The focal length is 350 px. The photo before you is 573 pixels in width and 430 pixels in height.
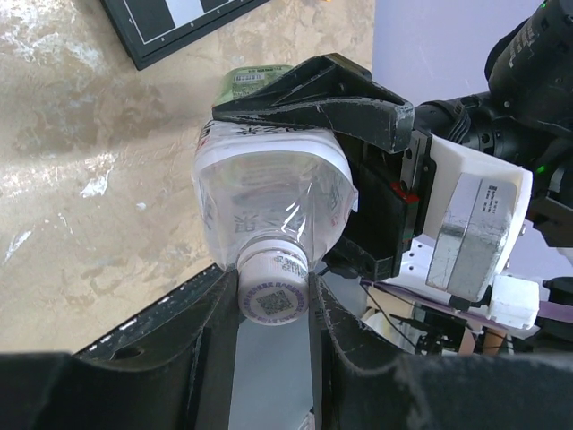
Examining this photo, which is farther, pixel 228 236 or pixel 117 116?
pixel 117 116

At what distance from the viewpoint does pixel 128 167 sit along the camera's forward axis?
31.2 centimetres

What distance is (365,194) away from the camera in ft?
0.70

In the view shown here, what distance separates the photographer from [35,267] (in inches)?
10.58

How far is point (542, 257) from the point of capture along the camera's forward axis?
652 mm

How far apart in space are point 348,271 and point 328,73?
12.91 inches

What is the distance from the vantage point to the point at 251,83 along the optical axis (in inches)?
9.76

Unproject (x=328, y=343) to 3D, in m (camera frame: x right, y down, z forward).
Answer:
(0.008, 0.027, 0.074)

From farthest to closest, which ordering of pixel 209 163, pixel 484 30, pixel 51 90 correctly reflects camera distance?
pixel 484 30
pixel 51 90
pixel 209 163

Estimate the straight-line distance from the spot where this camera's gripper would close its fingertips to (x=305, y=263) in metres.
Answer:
0.01

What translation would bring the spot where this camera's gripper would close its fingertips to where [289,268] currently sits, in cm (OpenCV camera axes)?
(0.7, -0.5, -1.1)

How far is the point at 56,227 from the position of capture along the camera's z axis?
27.5 centimetres

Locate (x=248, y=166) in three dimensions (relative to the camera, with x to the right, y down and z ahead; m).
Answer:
(-0.021, -0.025, 0.169)

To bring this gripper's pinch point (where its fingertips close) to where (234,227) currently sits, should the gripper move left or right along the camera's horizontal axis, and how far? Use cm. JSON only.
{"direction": "left", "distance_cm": 2.0}

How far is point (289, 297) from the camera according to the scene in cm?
13.7

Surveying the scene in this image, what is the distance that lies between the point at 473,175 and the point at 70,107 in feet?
0.92

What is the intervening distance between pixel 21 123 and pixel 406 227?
0.874 ft

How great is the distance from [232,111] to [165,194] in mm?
180

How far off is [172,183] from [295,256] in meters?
0.25

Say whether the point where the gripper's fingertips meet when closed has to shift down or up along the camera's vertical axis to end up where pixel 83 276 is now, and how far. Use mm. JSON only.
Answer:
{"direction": "down", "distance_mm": 27}

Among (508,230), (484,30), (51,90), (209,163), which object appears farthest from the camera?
(484,30)

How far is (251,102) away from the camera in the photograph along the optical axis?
0.21m

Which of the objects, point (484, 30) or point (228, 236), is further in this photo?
point (484, 30)

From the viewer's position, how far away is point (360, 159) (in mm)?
204

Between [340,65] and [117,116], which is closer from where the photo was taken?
[340,65]

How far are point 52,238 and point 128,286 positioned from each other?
8.9 cm

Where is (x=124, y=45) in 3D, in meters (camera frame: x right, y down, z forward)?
(-0.131, -0.135, 0.269)
